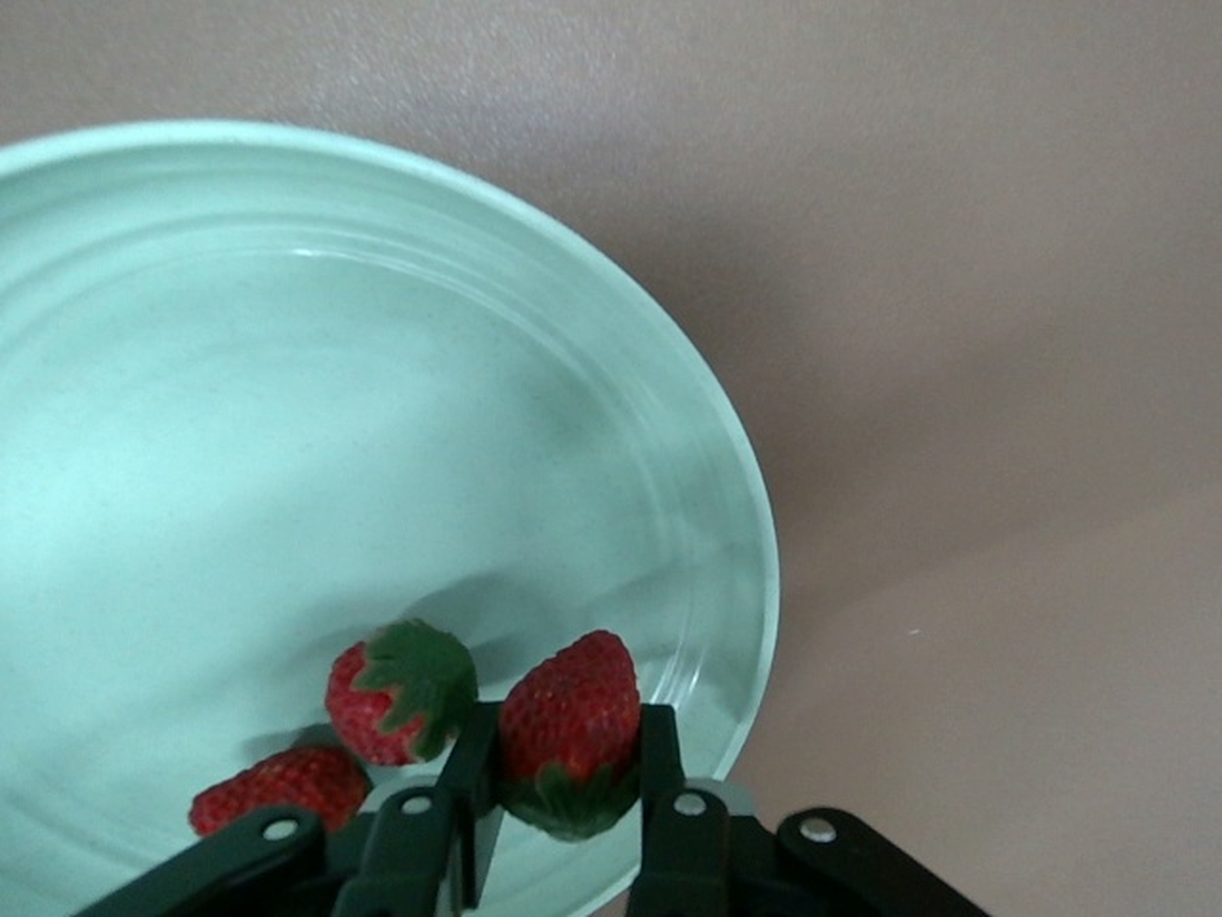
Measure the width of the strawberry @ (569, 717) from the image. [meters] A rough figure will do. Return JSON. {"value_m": 0.03}
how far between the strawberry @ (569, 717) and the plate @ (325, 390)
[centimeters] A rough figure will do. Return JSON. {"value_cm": 8}
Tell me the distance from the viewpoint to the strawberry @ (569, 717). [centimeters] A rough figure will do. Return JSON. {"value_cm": 14}
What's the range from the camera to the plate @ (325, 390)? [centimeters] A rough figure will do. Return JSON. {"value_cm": 15}
